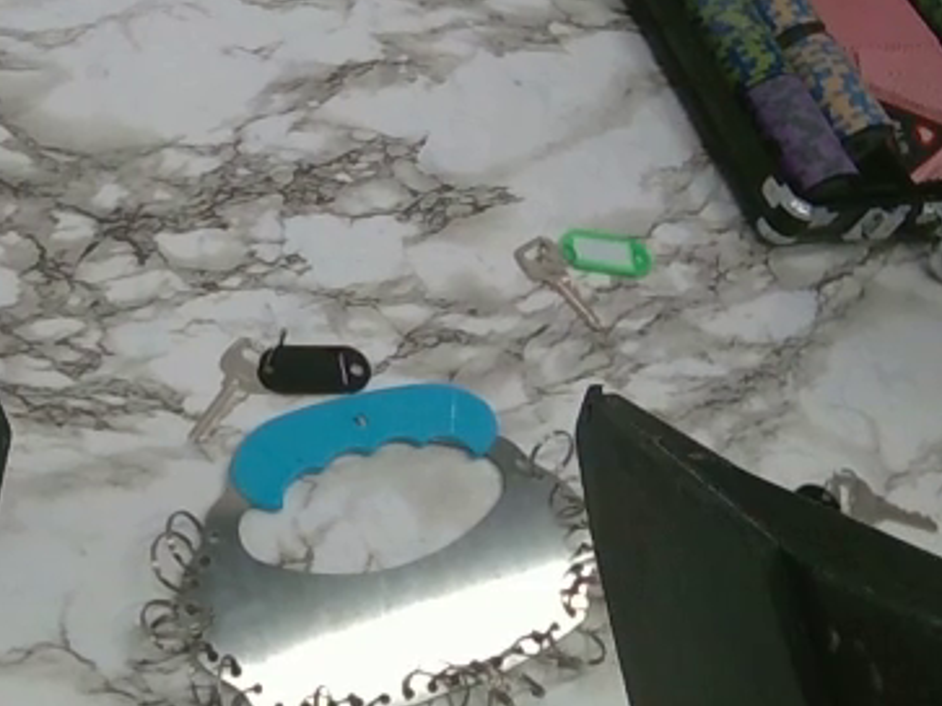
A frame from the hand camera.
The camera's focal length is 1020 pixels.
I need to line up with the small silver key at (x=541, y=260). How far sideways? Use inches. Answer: About 4.3 inches to the right.
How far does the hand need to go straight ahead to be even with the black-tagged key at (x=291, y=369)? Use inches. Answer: Approx. 6.5 inches.
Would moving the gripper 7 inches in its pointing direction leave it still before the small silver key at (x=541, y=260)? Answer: yes
